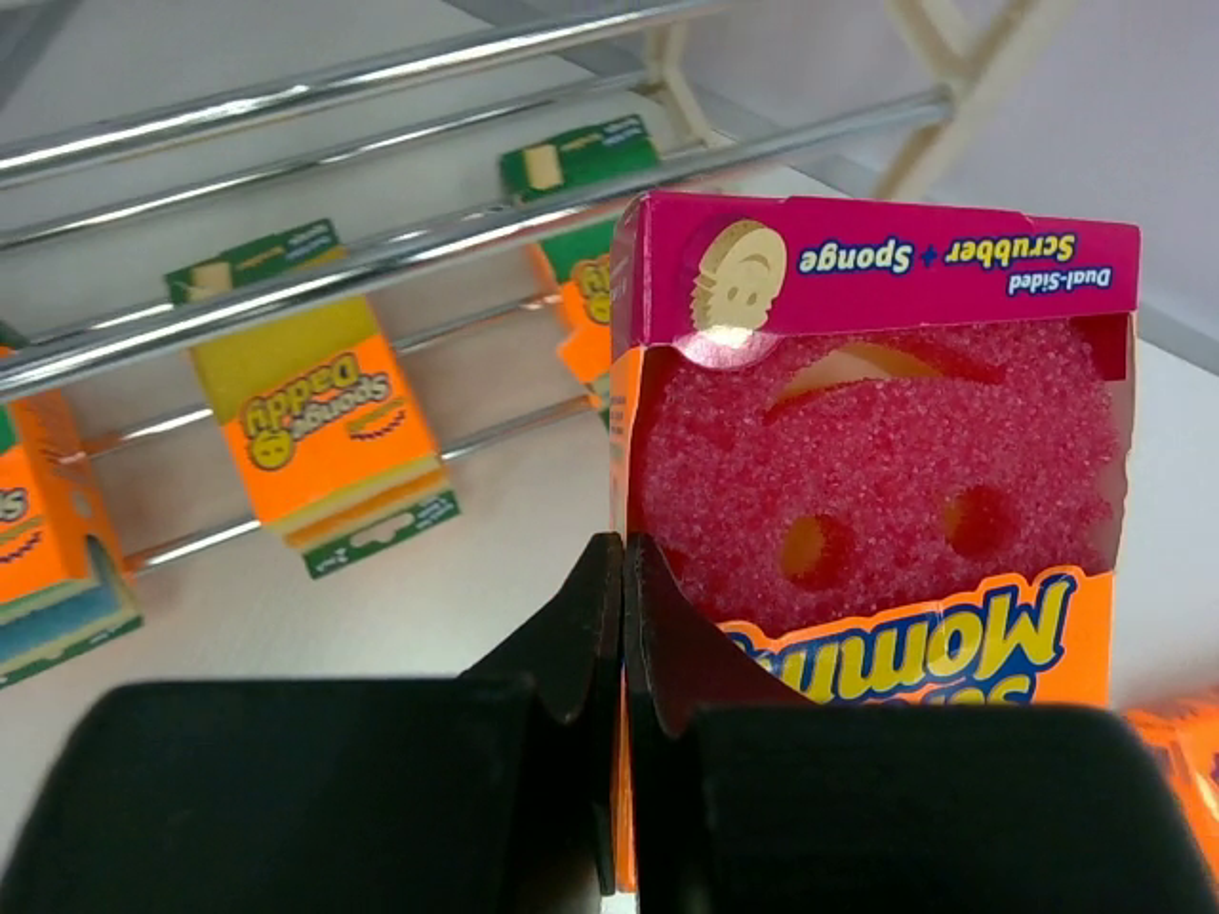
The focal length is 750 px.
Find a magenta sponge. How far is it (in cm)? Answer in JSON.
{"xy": [858, 475], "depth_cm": 14.2}
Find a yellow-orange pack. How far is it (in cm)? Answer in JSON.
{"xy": [311, 398], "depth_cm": 28.8}
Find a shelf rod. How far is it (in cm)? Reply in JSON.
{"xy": [117, 214], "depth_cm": 36.1}
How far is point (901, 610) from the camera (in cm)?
14.7
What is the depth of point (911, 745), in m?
0.03
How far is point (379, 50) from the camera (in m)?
0.41
